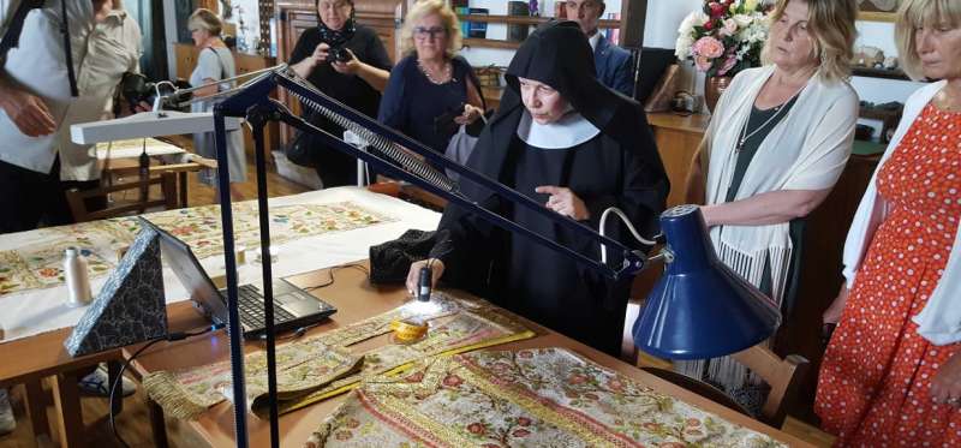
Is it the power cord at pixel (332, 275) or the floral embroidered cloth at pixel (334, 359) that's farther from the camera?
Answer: The power cord.
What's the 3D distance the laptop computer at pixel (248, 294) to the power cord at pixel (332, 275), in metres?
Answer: About 0.26m.
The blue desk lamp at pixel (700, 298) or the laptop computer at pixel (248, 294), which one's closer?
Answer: The blue desk lamp.
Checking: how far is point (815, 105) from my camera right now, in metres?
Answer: About 2.24m.
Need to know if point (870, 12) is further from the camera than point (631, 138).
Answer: Yep.
